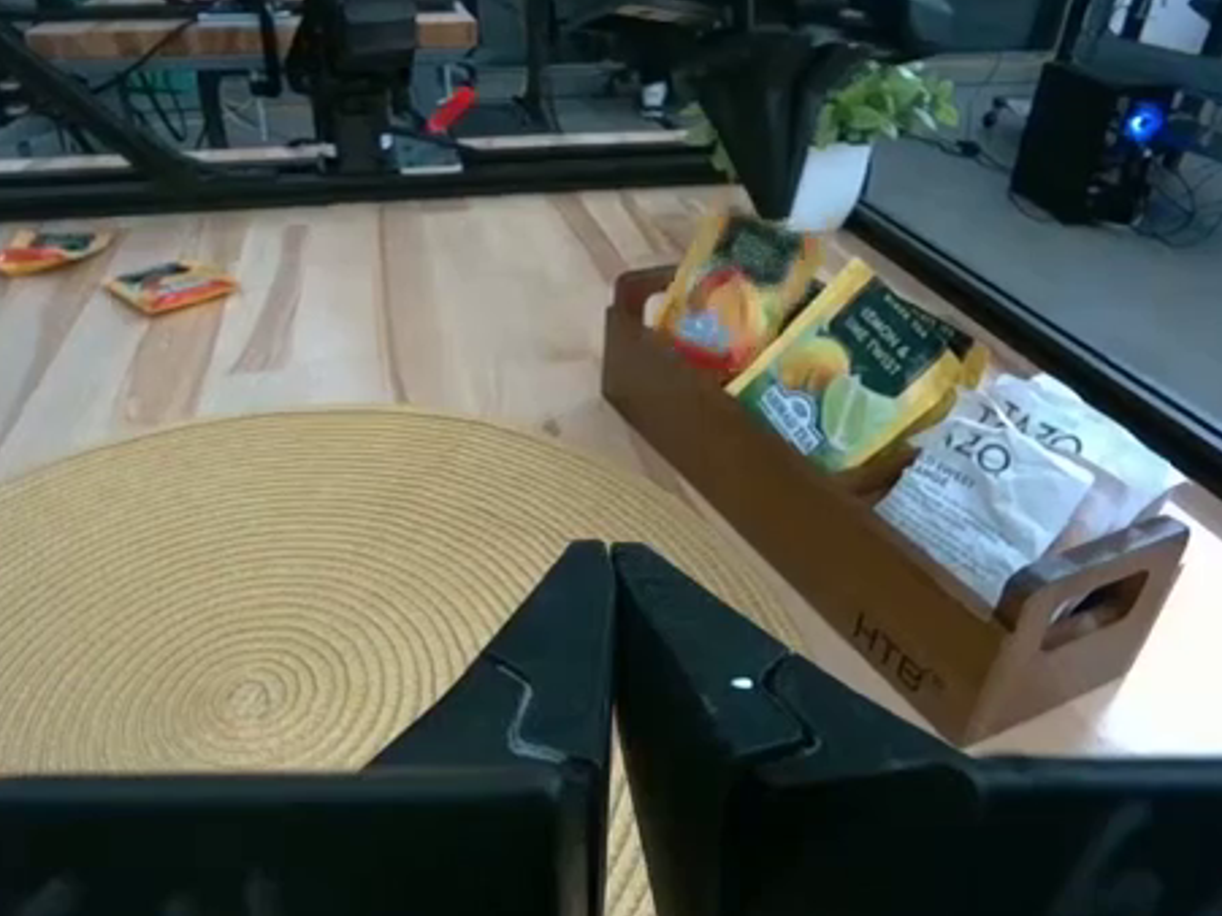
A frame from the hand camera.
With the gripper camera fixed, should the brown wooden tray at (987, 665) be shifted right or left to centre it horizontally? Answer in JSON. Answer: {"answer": "left"}
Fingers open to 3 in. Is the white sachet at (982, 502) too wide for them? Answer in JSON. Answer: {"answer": false}
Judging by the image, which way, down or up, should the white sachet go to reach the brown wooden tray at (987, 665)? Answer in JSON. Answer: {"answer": "down"}
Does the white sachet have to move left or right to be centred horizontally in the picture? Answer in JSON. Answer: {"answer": "left"}
